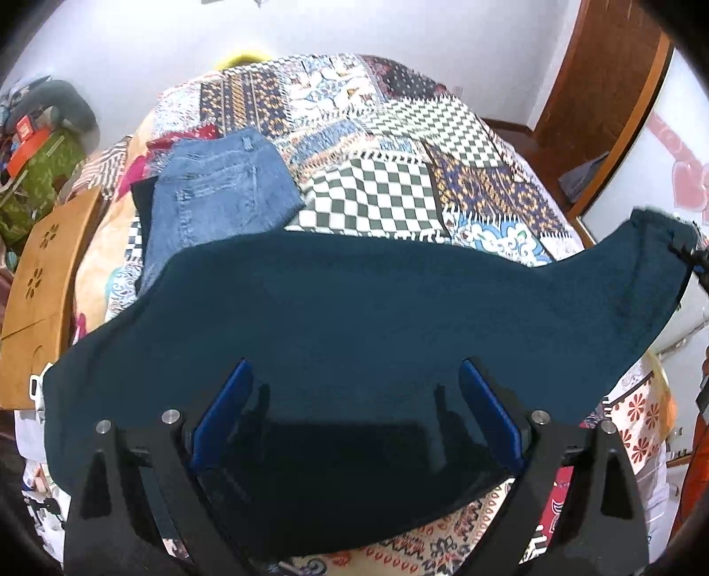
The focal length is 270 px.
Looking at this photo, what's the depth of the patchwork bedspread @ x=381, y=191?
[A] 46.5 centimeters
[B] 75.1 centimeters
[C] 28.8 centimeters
[C]
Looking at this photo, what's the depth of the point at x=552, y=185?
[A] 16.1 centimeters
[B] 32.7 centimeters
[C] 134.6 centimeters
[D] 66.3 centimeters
[C]
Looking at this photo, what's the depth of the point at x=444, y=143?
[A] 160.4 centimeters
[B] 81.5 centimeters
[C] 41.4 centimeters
[C]
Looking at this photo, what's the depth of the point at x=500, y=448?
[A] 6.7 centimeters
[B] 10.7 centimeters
[A]
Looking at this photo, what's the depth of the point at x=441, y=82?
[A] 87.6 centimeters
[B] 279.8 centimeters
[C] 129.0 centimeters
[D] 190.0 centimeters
[C]
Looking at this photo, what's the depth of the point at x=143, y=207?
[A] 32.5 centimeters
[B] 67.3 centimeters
[A]
